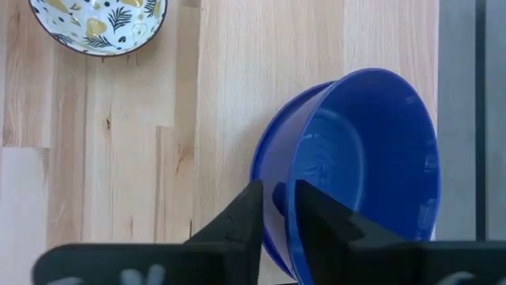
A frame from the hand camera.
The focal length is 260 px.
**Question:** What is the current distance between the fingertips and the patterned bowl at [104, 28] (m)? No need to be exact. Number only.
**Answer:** 0.29

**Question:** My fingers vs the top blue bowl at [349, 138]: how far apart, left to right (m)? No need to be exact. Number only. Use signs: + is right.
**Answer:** 0.05

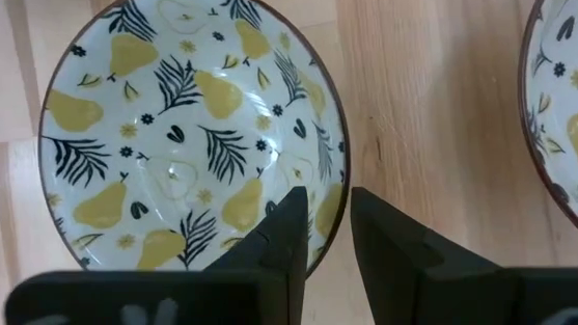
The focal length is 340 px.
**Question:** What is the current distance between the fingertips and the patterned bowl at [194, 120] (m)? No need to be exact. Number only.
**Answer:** 0.08

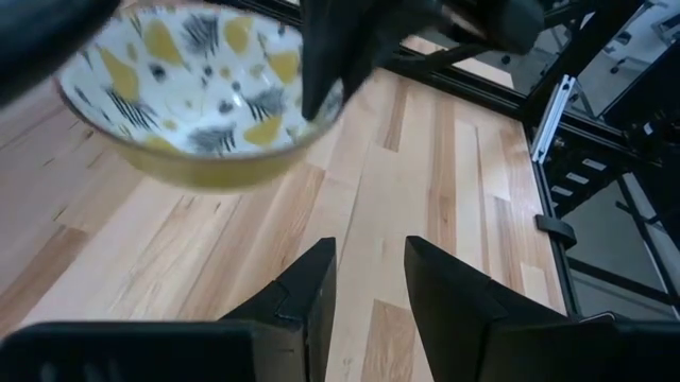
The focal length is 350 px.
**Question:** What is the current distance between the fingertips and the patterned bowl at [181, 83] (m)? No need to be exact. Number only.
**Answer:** 0.17

